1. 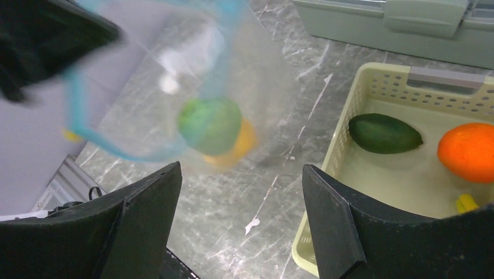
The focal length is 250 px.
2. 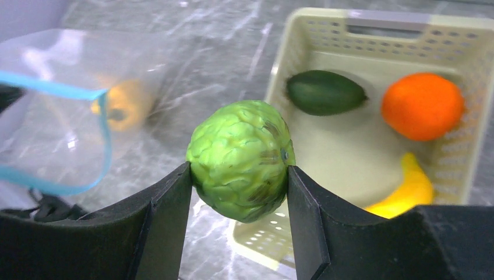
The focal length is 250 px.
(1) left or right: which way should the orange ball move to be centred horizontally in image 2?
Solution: Left
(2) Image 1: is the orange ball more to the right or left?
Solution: Right
